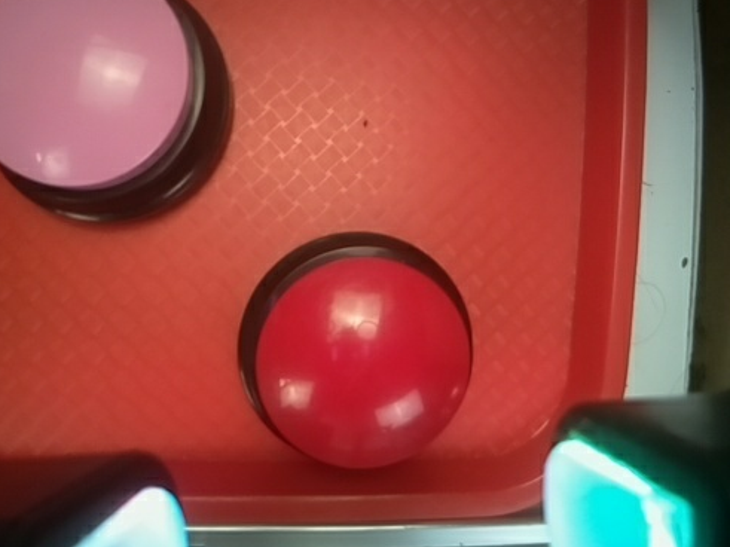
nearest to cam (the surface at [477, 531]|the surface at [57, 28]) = surface at [57, 28]
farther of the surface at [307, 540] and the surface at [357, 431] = surface at [307, 540]
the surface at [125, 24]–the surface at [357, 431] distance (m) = 0.143
